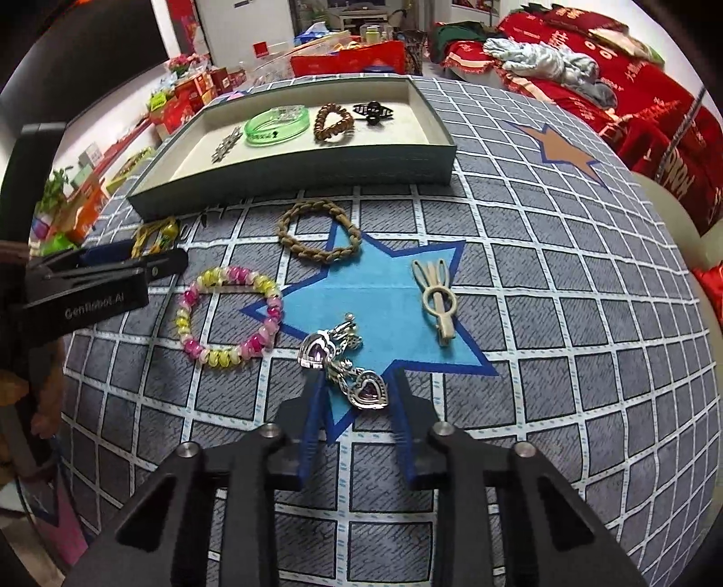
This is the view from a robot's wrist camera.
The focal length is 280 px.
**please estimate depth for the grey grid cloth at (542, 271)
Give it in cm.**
The depth is 15.1cm.

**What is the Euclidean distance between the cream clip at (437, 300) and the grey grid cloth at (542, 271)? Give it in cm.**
About 8.3cm.

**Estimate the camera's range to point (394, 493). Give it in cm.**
Maybe 10.3cm.

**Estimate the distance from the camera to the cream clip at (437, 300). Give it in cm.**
It's 14.2cm away.

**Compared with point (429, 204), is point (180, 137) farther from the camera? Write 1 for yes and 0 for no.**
1

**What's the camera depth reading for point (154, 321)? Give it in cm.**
Roughly 15.3cm.

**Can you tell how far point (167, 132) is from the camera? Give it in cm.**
Close to 142.5cm.

